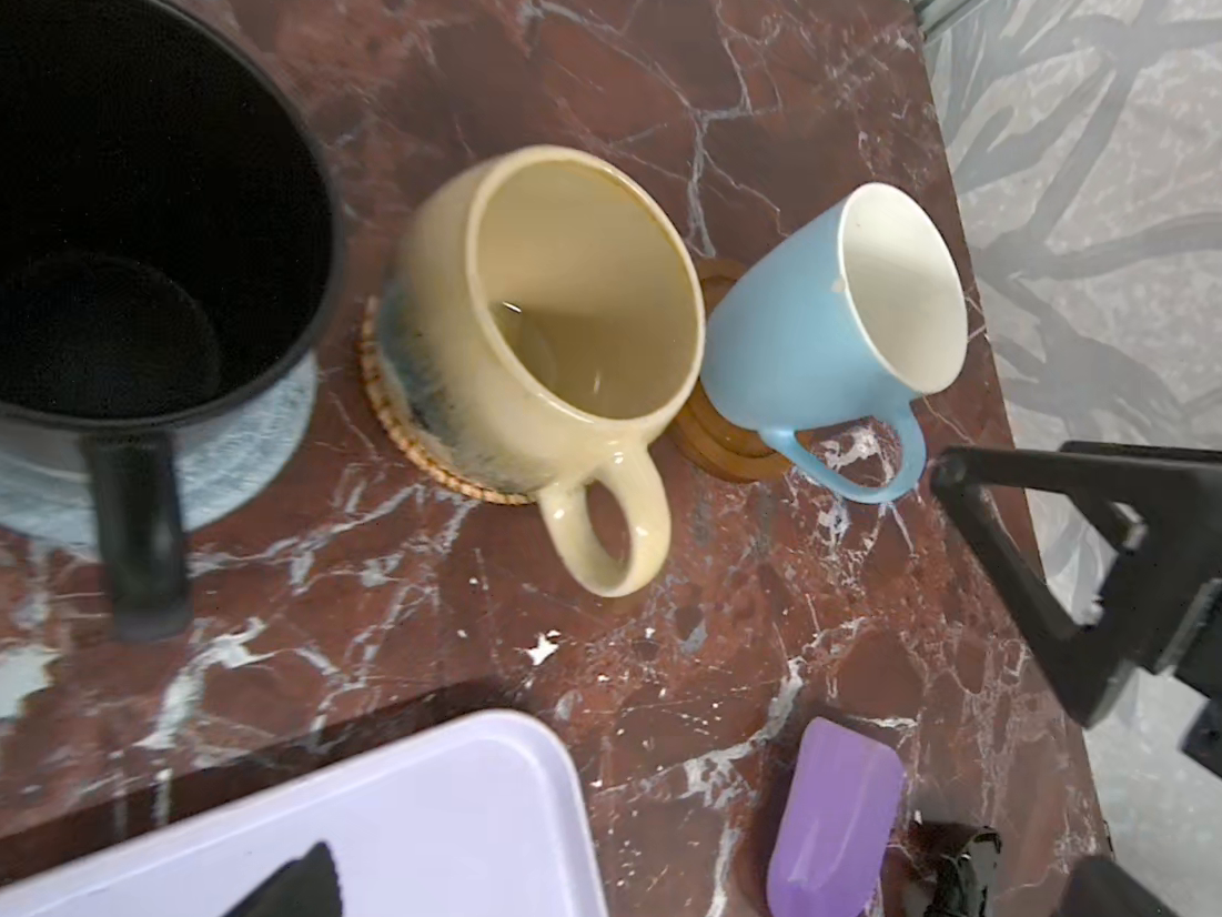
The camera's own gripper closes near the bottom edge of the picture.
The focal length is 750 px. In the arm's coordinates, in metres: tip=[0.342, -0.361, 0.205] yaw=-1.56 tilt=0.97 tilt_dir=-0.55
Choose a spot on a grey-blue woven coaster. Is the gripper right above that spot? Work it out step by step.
Grey-blue woven coaster: at (258, 457)
Going straight down, the gripper lands at: (320, 806)
Error right in the image ≈ -0.033 m
Error up in the image ≈ 0.100 m
Image right, in the arm's axes = (cos(yaw), sin(yaw)) = (cos(-1.56), sin(-1.56)) = (0.011, -1.000)
Image up, in the arm's axes = (-sin(yaw), cos(yaw)) = (1.000, 0.011)
Move = error right × image right + error up × image up = -0.033 × (0.011, -1.000) + 0.100 × (1.000, 0.011) = (0.100, 0.034) m
New position = tip + move = (0.342, -0.361) + (0.100, 0.034) = (0.442, -0.327) m
Length of the move = √(0.100² + 0.034²) = 0.106 m
Lined up (within 0.02 m)? 0.106 ≥ 0.02, so no
